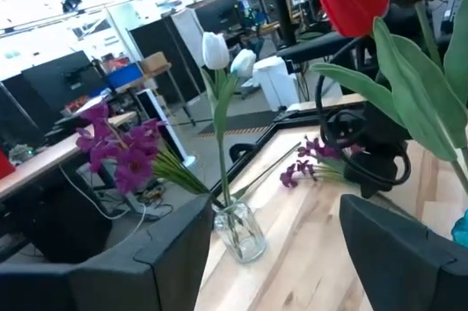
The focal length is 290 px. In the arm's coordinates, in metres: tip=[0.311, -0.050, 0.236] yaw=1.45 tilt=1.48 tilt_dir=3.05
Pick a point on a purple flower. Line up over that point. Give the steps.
Purple flower: pixel (132, 174)
Spot straight below the gripper: below the picture
Gap right in the picture ≈ -0.153 m
Gap up in the picture ≈ 0.168 m
Picture right, in the arm's axes = (cos(yaw), sin(yaw)) = (cos(1.45), sin(1.45)) = (0.121, 0.993)
Picture up, in the arm's axes = (-sin(yaw), cos(yaw)) = (-0.993, 0.121)
Move = gap right × picture right + gap up × picture up = -0.153 × (0.121, 0.993) + 0.168 × (-0.993, 0.121) = (-0.185, -0.132) m
Goal = tip + move = (0.311, -0.050) + (-0.185, -0.132) = (0.126, -0.182) m
Length of the move = √((-0.185)² + (-0.132)²) = 0.227 m
Lined up before the move (within 0.02 m)? 0.227 ≥ 0.02, so no
